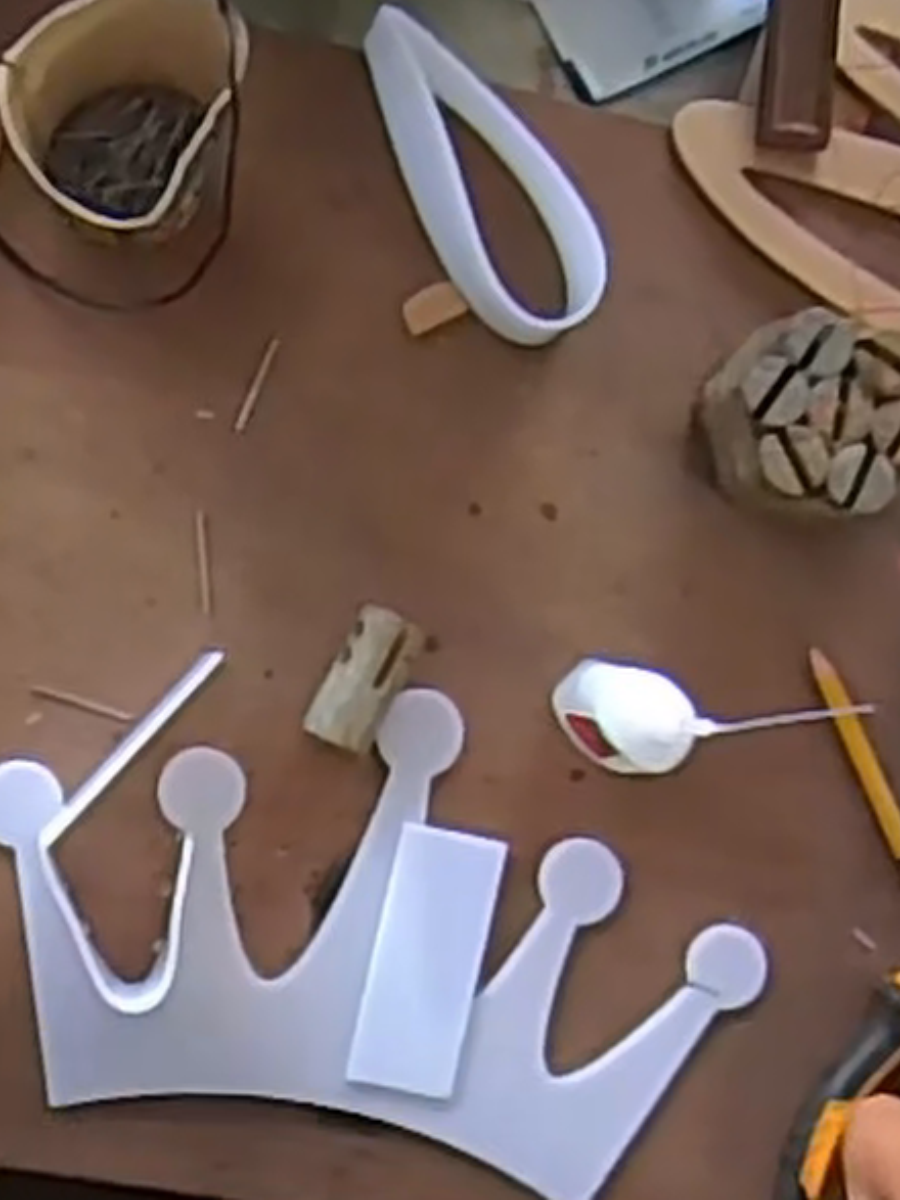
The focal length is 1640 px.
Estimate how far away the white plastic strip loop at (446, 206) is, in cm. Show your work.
Edge pixels: (381, 5), (574, 328)
True span ≈ 13.9 cm
Apparent span = √((574 - 381)² + (328 - 5)²) = 376 px
Distance = focal length × true span / apparent span = 1640 × 13.9 / 376 = 60.6 cm
